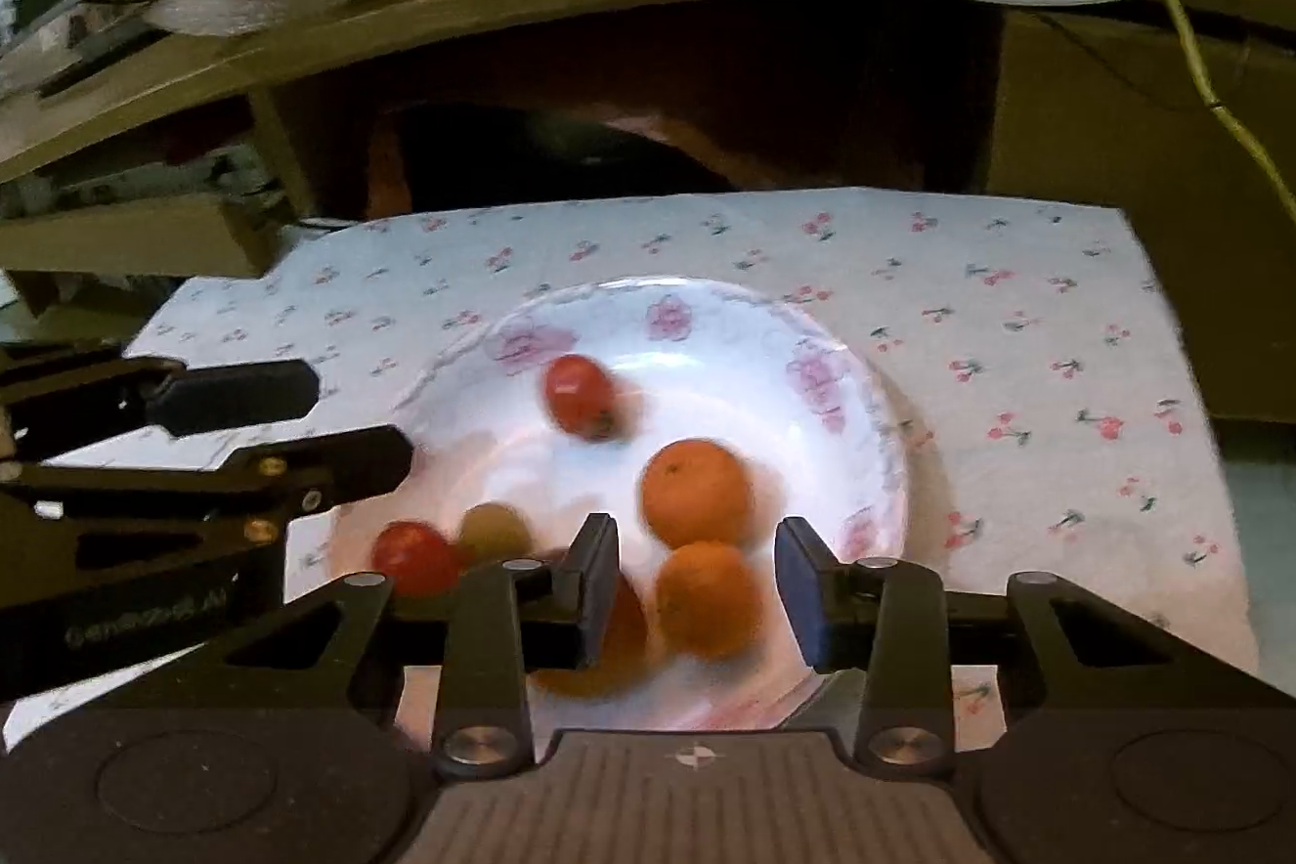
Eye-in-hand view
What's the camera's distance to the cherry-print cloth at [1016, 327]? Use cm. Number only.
26.9
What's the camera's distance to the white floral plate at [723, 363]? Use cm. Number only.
26.1
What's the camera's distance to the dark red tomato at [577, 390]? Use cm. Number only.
24.3
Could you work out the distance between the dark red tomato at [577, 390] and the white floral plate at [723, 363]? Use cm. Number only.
5.4
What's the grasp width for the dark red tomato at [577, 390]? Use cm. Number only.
2.4
